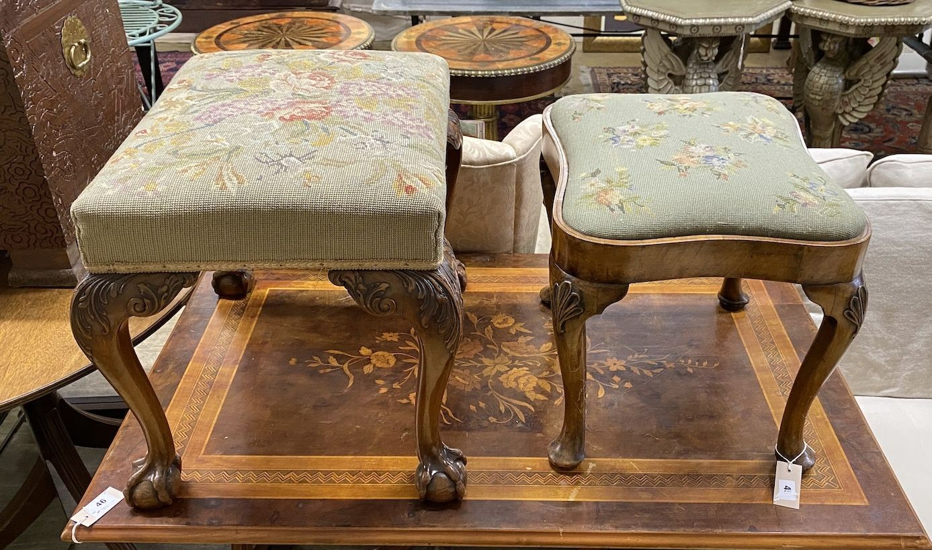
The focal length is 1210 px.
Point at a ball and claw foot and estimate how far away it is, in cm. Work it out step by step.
Position in the image: (153, 484)
Endpoints: (125, 499), (180, 468)
Size in the image = sqrt((180 - 125)^2 + (499 - 468)^2) = 63 px
True size ≈ 7.6 cm
Distance from the camera = focal length * true size / size in the image = 1210 * 7.6 / 63 = 146.0 cm
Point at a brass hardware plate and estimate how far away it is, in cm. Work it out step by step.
Position in the image: (76, 46)
Endpoints: (72, 15), (79, 76)
Size in the image = sqrt((79 - 72)^2 + (76 - 15)^2) = 61 px
True size ≈ 8.7 cm
Distance from the camera = focal length * true size / size in the image = 1210 * 8.7 / 61 = 172.6 cm
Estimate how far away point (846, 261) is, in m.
1.36
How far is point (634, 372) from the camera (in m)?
1.68
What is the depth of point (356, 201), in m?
1.32
